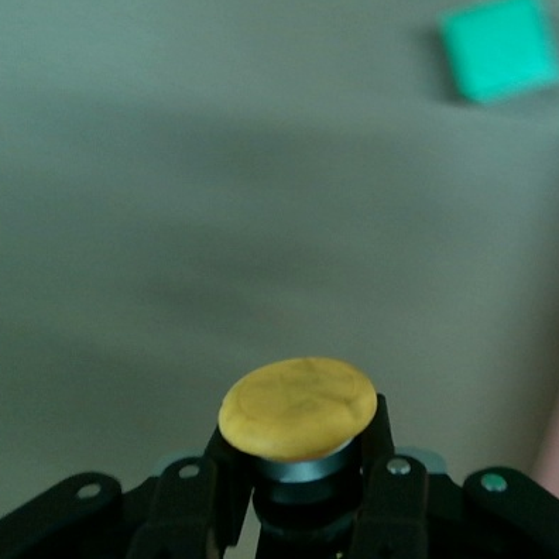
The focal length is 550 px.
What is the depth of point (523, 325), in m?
0.37
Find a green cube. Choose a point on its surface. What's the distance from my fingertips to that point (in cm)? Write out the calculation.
Where the fingertips would meet: pixel (307, 421), depth ≈ 16.4 cm
Green cube: pixel (499, 40), depth ≈ 30.2 cm
Ahead = object depth - fingertip depth = 30.2 - 16.4 = 13.8 cm
Right of the fingertips ≈ 9.7 cm
Down from the fingertips ≈ -16.1 cm
Total distance = sqrt(ahead^2 + right^2 + down^2) = sqrt(13.8^2 + 9.7^2 + (-16.1)^2) = 23.3 cm
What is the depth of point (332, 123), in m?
0.37
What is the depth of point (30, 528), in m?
0.10
